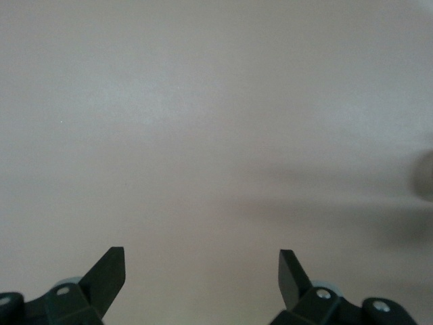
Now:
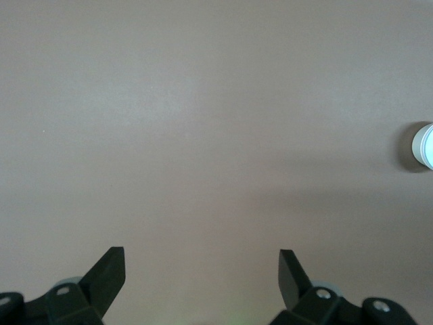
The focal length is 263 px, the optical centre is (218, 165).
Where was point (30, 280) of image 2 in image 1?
[30, 275]
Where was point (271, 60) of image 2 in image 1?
[302, 72]
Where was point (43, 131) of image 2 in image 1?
[60, 122]
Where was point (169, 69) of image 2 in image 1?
[198, 71]
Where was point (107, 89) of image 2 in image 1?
[131, 85]
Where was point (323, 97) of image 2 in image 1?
[350, 114]
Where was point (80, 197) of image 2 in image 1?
[91, 193]
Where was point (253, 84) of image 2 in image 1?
[281, 94]
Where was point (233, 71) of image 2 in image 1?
[263, 79]
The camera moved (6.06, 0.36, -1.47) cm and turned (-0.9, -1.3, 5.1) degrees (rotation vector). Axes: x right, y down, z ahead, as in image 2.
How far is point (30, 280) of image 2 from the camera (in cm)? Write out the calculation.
Same point in image 1: (30, 275)
Lens distortion: small
Without the rotation = (30, 275) rotated by (0.9, 1.3, -5.1) degrees = (50, 284)
Parallax in x = 50 - 30 = 20 px
Pixels from centre = 50 - 218 = -168 px
Depth = (focal length × move right - pixels from centre × move ahead) / parallax = (263 × 6.06 - (-168) × (-1.47)) / 20 = (1593.78 - 246.96) / 20 = 1346.82 / 20 = 67.3 cm
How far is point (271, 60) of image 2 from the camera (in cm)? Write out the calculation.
Same point in image 1: (302, 72)
Lens distortion: small
Without the rotation = (302, 72) rotated by (0.9, 1.3, -5.1) degrees = (300, 59)
Parallax in x = 300 - 271 = 29 px
Pixels from centre = 300 - 218 = 82 px
Depth = (focal length × move right - pixels from centre × move ahead) / parallax = (263 × 6.06 - 82 × (-1.47)) / 29 = (1593.78 - (-120.54)) / 29 = 1714.32 / 29 = 59.1 cm
